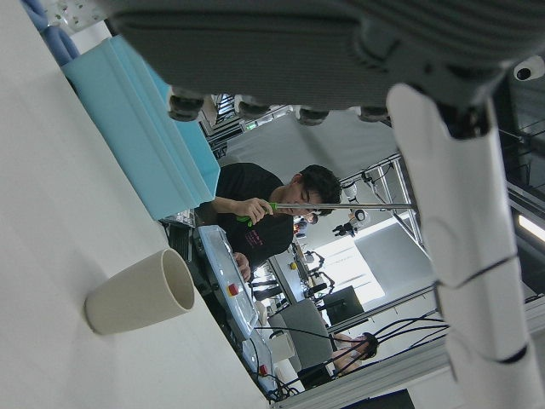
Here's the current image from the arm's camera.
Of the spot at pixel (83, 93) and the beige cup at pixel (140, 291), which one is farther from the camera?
the spot at pixel (83, 93)
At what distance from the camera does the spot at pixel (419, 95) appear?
approx. 7.3 centimeters
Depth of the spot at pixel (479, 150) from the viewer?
approx. 7.3 centimeters
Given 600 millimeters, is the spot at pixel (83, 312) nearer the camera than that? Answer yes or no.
yes
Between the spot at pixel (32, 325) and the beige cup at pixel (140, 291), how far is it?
approx. 10.1 centimeters
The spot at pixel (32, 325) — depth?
approx. 36.3 centimeters
